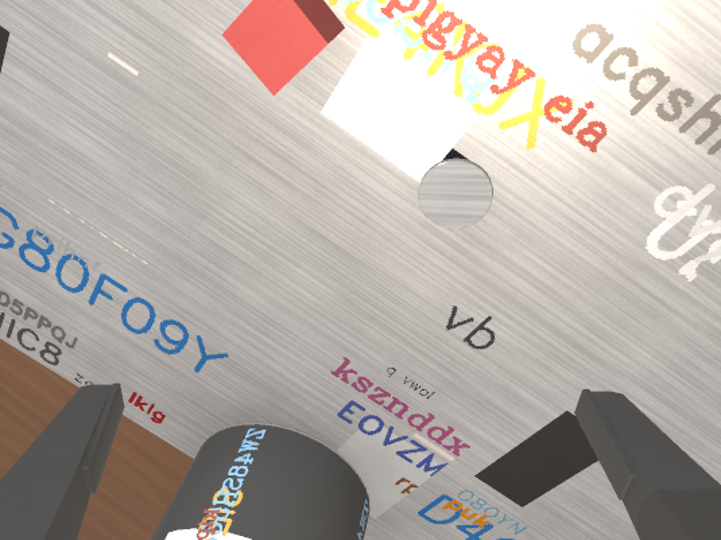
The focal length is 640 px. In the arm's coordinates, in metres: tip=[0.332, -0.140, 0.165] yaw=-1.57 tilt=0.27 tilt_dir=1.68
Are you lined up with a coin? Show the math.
Coin: at (456, 193)
Going straight down, the gripper lands at: (410, 203)
Gap right in the picture ≈ 0.011 m
Gap up in the picture ≈ 0.005 m
Picture right, in the arm's axes = (cos(yaw), sin(yaw)) = (cos(-1.57), sin(-1.57)) = (0.001, -1.000)
Picture up, in the arm's axes = (-sin(yaw), cos(yaw)) = (1.000, 0.001)
Move = gap right × picture right + gap up × picture up = 0.011 × (0.001, -1.000) + 0.005 × (1.000, 0.001) = (0.005, -0.011) m
Goal = tip + move = (0.332, -0.140) + (0.005, -0.011) = (0.337, -0.151) m
Length of the move = √(0.005² + (-0.011)²) = 0.012 m
Lined up (within 0.02 m)? 0.012 < 0.02, so yes
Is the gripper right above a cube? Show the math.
Cube: at (282, 37)
Going straight down, the gripper lands at: (410, 203)
Gap right in the picture ≈ -0.033 m
Gap up in the picture ≈ 0.045 m
Picture right, in the arm's axes = (cos(yaw), sin(yaw)) = (cos(-1.57), sin(-1.57)) = (0.001, -1.000)
Picture up, in the arm's axes = (-sin(yaw), cos(yaw)) = (1.000, 0.001)
Move = gap right × picture right + gap up × picture up = -0.033 × (0.001, -1.000) + 0.045 × (1.000, 0.001) = (0.045, 0.033) m
Goal = tip + move = (0.332, -0.140) + (0.045, 0.033) = (0.377, -0.107) m
Length of the move = √(0.045² + 0.033²) = 0.056 m
Lined up (within 0.02 m)? 0.056 ≥ 0.02, so no
